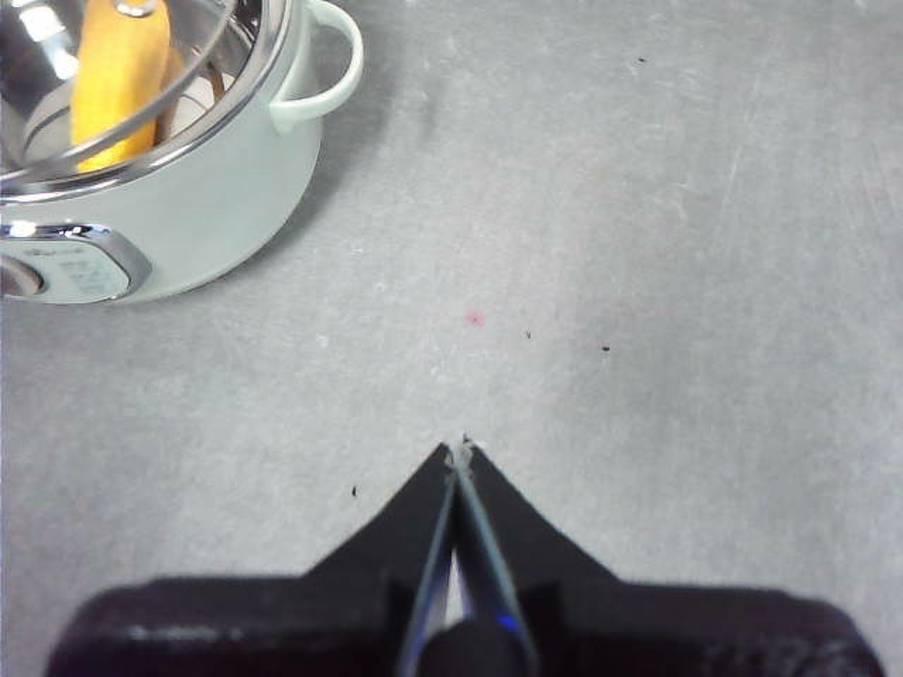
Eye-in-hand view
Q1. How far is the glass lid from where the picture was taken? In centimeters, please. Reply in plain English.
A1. It's 34.0 centimeters away.

